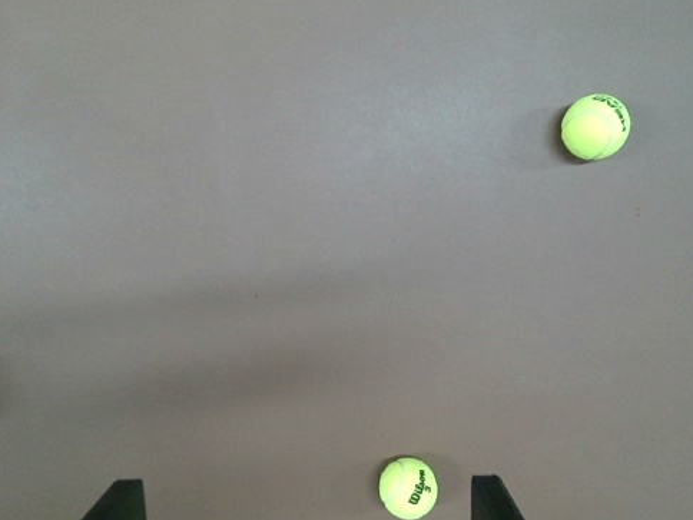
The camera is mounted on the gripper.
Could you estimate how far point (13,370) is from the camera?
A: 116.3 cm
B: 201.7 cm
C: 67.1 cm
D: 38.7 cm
C
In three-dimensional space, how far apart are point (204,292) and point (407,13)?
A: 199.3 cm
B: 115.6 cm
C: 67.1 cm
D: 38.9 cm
D
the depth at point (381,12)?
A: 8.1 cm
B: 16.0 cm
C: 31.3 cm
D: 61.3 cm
D
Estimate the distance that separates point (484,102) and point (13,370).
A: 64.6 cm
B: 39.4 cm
A
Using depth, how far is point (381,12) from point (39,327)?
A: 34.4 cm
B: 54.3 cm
B
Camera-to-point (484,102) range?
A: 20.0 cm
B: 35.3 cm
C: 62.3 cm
C
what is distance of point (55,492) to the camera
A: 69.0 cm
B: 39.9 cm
A
